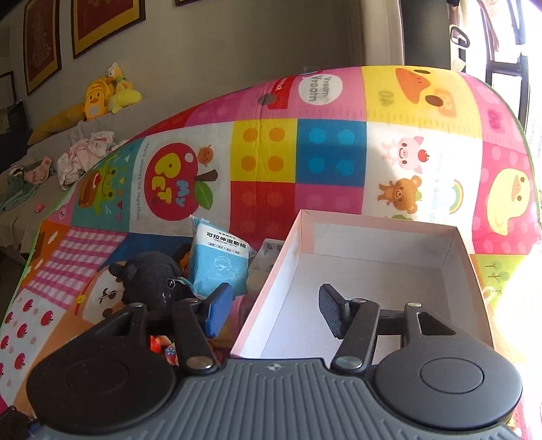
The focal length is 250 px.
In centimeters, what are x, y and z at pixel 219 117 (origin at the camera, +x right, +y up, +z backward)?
(-8.9, 18.1, -37.8)

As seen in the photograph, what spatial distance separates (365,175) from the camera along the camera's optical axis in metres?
0.334

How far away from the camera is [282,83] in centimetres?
37.7

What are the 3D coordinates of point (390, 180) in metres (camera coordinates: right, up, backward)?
(0.166, 0.068, -0.329)

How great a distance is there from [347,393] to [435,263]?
29.2cm

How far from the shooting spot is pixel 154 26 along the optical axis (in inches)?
35.59

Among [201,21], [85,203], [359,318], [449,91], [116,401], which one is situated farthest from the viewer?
[201,21]

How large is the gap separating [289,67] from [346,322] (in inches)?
45.90

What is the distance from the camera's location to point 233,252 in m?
0.273

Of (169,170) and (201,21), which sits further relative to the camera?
(201,21)

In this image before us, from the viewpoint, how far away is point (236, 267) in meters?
0.263

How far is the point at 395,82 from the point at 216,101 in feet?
1.011

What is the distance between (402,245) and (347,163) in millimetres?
138

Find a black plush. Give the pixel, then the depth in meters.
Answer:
(152,280), 0.226 meters

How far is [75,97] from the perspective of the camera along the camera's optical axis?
1.153 m

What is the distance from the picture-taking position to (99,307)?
0.268 m

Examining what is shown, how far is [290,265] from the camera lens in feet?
0.860

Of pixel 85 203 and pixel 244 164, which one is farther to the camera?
pixel 85 203

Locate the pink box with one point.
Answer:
(271, 287)
